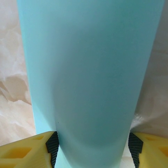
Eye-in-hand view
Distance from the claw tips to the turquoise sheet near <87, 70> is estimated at 47 mm.
